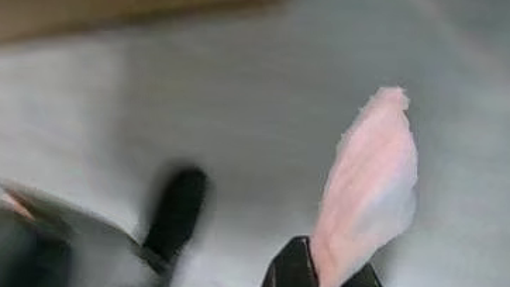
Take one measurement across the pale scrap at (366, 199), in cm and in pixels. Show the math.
True span ≈ 1.6 cm
Opposite edges: (324, 187), (413, 213)
Apparent span = √((413 - 324)² + (213 - 187)²) = 93 px
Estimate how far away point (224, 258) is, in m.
0.65
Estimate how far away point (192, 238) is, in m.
0.65
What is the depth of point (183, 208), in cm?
64.3
